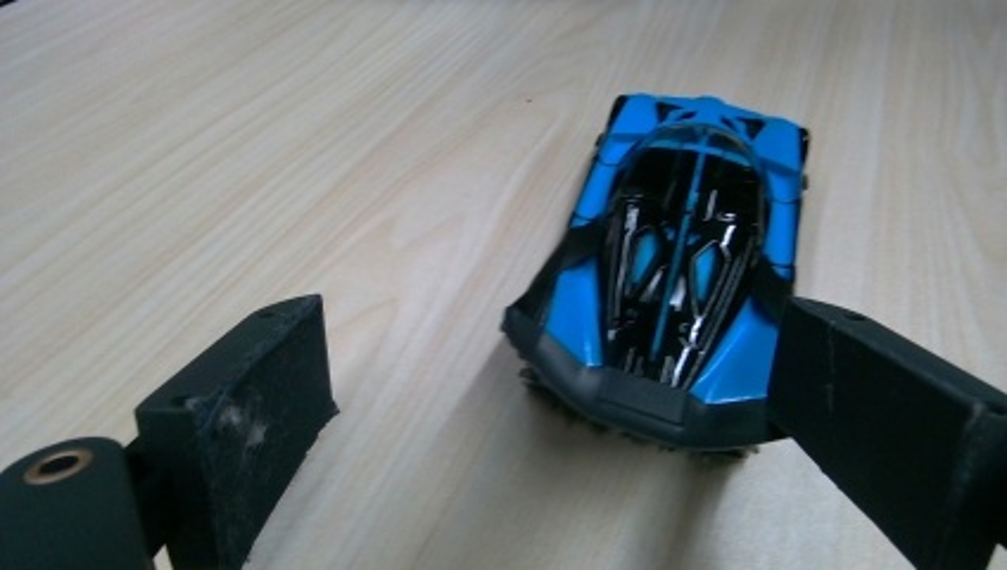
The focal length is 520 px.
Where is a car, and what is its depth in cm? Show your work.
Position in the image: (642, 326)
Edges: (550, 258), (790, 283)
Apparent span = √((790 - 550)² + (283 - 258)²) = 241 px
Physical span ≈ 5.5 cm
Depth = focal length × physical span / apparent span = 520 × 5.5 / 241 = 11.9 cm
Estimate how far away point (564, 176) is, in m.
0.20
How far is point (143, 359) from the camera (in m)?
0.16
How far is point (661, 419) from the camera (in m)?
0.10
